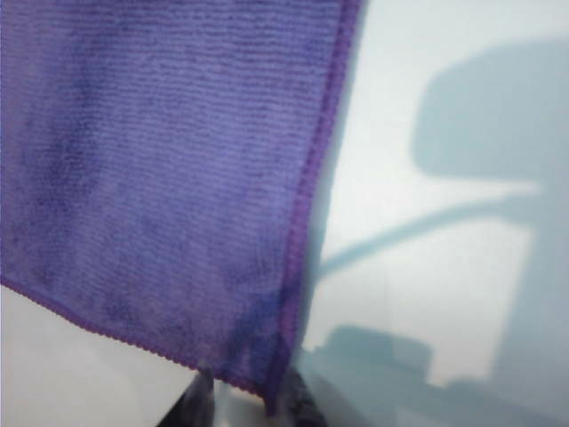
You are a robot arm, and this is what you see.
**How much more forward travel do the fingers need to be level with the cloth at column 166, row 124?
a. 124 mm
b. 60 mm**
b

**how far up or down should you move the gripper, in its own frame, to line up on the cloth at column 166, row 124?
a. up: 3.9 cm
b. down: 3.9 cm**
a

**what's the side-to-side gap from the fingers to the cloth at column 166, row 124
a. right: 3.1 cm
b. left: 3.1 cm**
b

